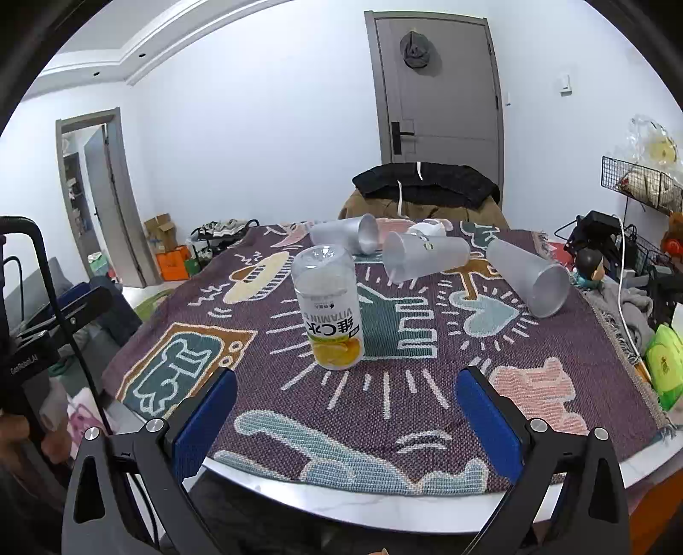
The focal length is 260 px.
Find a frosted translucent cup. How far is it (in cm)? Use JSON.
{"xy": [541, 284], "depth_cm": 29.3}
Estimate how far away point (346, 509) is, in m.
0.16
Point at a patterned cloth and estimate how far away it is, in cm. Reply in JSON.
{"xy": [385, 425], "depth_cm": 22.6}
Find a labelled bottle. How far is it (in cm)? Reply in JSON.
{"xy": [323, 272], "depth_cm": 23.5}
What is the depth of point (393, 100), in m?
1.41
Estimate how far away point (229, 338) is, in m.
0.36
